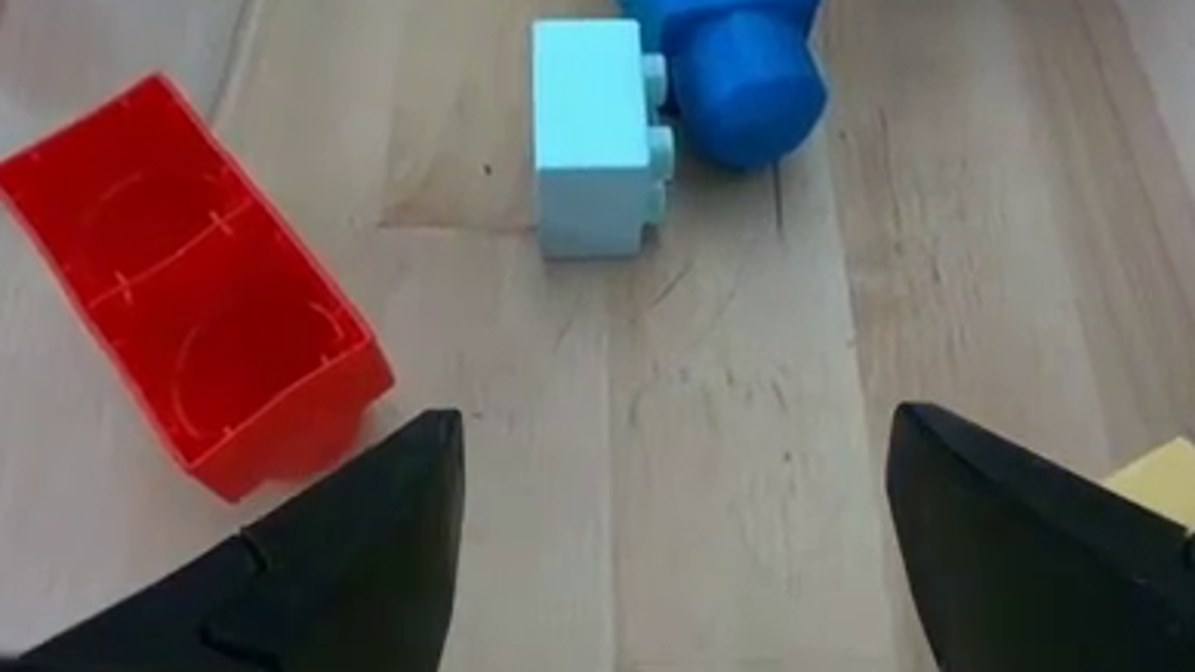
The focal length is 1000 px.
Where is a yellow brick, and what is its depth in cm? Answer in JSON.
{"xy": [1190, 491], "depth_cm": 14.1}
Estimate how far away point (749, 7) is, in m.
0.183
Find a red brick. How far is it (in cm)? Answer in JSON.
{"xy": [192, 285], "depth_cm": 15.2}
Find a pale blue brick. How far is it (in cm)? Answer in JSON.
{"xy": [592, 137], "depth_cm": 16.7}
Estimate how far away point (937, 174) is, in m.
0.202
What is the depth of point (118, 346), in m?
0.143
